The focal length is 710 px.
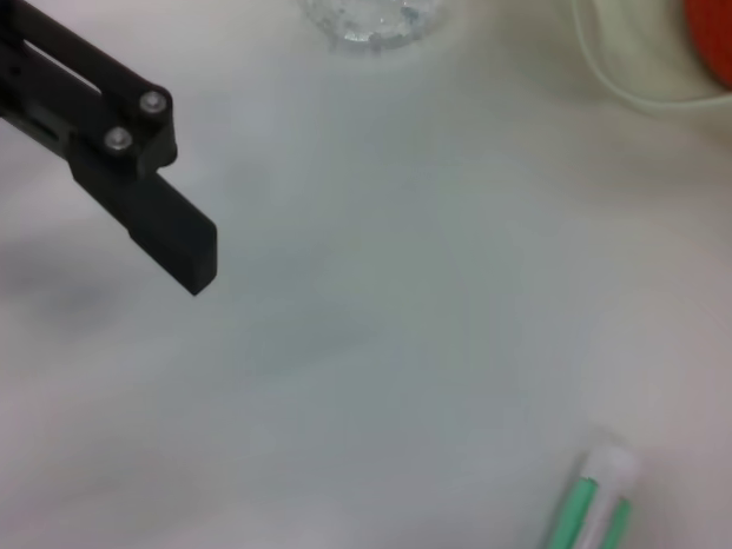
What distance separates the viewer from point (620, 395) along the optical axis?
210 millimetres

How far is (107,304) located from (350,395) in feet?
0.271

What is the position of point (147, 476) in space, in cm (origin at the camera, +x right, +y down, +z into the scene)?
(-6.2, 5.7, 20.4)

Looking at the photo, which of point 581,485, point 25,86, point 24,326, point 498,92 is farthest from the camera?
point 498,92

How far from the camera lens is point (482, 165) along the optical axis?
0.800 ft

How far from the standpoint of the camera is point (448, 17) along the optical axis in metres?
0.270

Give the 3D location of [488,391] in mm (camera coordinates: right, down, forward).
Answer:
(36, 35, 211)

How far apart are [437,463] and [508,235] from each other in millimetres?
77

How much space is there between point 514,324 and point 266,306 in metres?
0.077

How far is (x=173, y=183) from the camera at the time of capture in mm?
244

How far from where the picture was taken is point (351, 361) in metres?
0.217

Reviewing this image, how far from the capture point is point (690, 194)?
0.236m

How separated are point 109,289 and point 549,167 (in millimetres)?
150

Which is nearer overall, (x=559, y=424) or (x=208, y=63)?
(x=559, y=424)

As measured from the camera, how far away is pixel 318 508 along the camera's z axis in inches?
7.85

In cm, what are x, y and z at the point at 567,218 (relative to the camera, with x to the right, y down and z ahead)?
(6.6, -1.8, 23.4)

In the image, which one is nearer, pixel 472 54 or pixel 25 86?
pixel 25 86

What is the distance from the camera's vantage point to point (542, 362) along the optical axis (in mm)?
215

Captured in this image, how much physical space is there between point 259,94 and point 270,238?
59 millimetres

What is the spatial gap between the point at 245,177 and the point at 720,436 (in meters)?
0.168

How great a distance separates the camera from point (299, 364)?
0.217 metres

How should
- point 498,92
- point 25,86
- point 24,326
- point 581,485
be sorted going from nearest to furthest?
point 25,86 → point 581,485 → point 24,326 → point 498,92

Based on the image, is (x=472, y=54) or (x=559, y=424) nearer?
(x=559, y=424)
